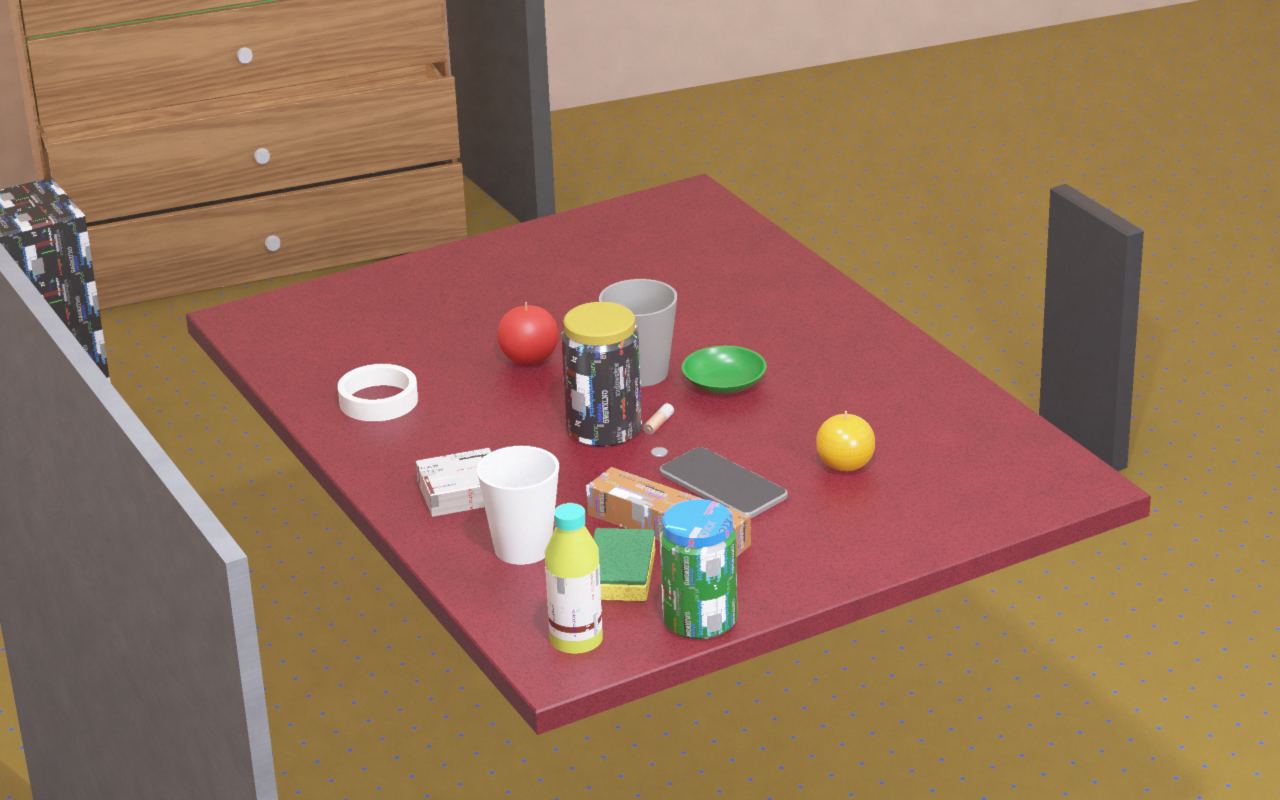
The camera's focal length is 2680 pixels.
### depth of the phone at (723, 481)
2.95 m

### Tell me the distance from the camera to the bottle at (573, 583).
2.65 m

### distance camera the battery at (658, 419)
3.06 m

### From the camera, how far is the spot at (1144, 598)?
3.91 m

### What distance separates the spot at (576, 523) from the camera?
2.63 m

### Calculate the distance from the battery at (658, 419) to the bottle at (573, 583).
0.45 m

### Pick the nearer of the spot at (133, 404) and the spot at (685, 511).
the spot at (685, 511)

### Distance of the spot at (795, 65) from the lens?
5.61 m

